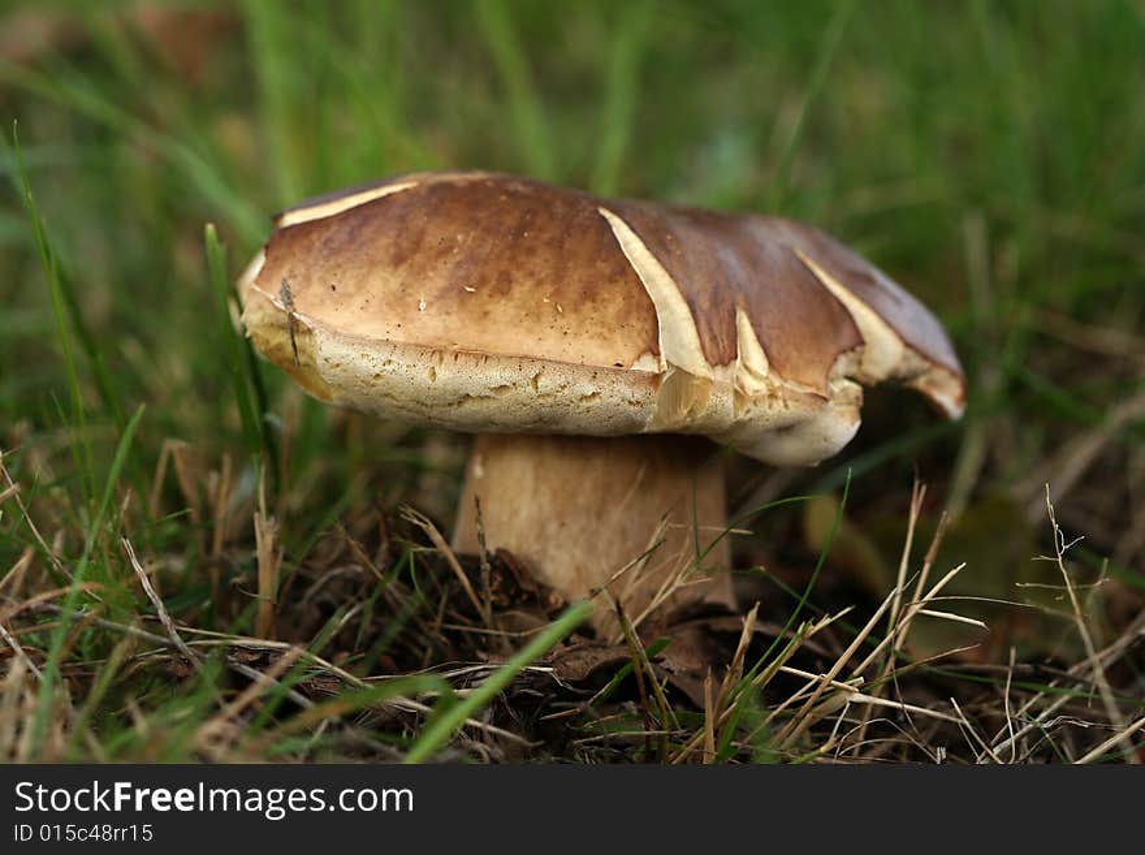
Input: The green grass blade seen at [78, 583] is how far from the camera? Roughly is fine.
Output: 24cm
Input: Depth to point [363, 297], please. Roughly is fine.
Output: 26cm
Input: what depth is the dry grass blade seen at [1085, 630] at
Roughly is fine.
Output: 30cm
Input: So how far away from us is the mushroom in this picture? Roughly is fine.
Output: 26cm
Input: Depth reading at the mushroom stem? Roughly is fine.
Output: 30cm
